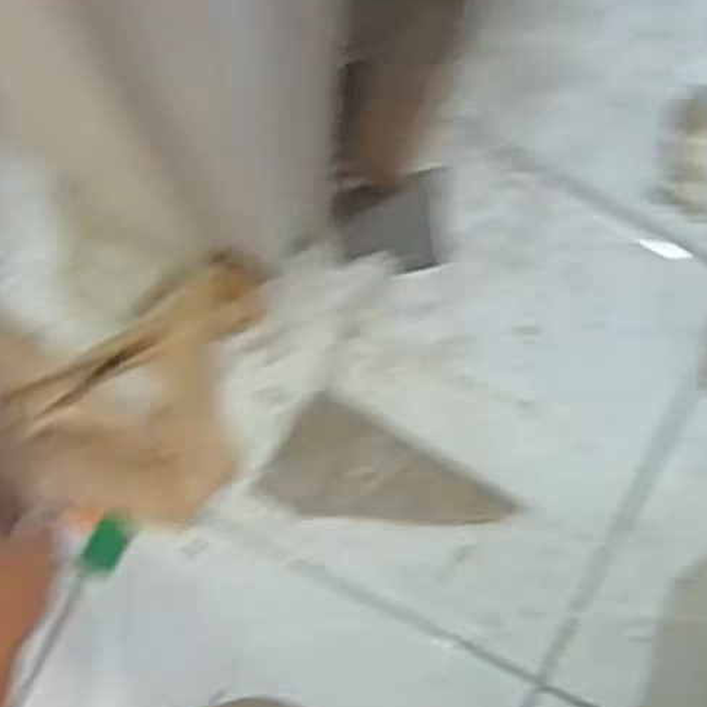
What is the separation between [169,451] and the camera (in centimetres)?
68.8

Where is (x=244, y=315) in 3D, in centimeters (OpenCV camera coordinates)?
(-7.0, -2.3, 70.2)

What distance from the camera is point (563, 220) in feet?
2.38

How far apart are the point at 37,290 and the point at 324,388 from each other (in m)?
0.19

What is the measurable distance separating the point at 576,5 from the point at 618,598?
0.39 m

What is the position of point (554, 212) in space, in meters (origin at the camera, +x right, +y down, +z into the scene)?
(0.134, -0.092, 0.725)

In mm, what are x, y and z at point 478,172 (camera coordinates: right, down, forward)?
(84, -117, 727)

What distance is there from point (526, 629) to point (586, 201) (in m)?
0.29

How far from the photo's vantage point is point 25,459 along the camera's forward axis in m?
0.67

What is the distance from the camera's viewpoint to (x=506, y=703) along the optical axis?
698 mm

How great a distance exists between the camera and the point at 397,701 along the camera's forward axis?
0.70 m

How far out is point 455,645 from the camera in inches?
27.81

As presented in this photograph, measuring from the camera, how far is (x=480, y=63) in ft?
2.38

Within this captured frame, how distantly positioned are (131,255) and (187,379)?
89 millimetres

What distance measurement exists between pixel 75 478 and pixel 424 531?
0.23 m

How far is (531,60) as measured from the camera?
730 mm

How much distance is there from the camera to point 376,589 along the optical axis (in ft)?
2.29

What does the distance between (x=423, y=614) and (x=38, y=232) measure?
1.135 feet
